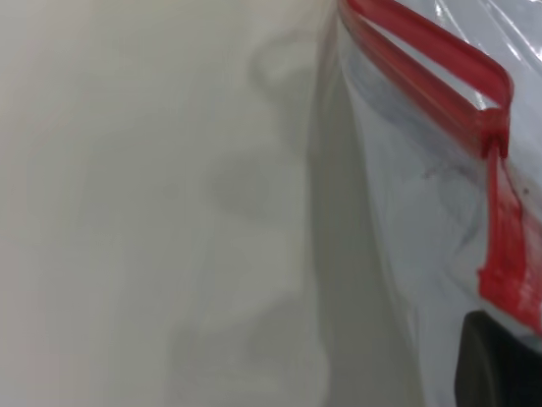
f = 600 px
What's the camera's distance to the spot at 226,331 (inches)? Depth: 9.8 inches.
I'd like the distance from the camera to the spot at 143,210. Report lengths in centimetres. I'd estimate 27.9 centimetres.
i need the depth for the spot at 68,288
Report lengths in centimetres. The camera is 25.8 centimetres from the spot at 68,288.
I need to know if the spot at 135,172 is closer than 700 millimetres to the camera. Yes.
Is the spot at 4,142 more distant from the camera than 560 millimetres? No.
